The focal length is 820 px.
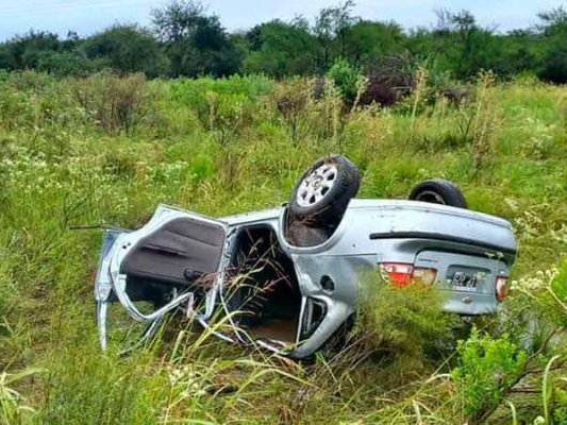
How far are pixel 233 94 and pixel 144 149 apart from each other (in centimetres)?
705

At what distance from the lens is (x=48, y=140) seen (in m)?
10.4

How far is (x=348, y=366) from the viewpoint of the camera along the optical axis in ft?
14.5

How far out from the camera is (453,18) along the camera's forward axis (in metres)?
44.8

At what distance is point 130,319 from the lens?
513 centimetres

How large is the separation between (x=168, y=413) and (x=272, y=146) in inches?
282

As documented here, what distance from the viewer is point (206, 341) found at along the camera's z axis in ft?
17.2

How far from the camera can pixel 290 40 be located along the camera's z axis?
45.4 m

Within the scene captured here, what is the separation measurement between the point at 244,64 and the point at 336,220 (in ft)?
143

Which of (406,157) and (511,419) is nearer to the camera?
(511,419)

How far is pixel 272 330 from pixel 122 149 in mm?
5917

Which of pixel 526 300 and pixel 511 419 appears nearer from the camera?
pixel 511 419

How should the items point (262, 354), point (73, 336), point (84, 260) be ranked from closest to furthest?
point (73, 336) < point (262, 354) < point (84, 260)

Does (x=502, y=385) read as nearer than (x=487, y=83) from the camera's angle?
Yes

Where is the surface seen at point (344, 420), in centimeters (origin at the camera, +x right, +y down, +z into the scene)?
(29, 98, 389)

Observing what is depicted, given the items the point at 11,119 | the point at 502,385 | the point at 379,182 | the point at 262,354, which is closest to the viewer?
the point at 502,385

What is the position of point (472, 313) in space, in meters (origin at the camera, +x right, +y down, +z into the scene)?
(1.05, 0.57, 4.57)

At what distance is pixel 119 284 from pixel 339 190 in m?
1.46

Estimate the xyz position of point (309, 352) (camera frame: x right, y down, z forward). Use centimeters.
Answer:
(14, 79, 462)

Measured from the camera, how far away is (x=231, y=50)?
165ft

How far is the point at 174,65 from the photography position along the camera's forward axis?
152ft

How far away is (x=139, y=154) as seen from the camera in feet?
34.9

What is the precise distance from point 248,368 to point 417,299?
1166mm
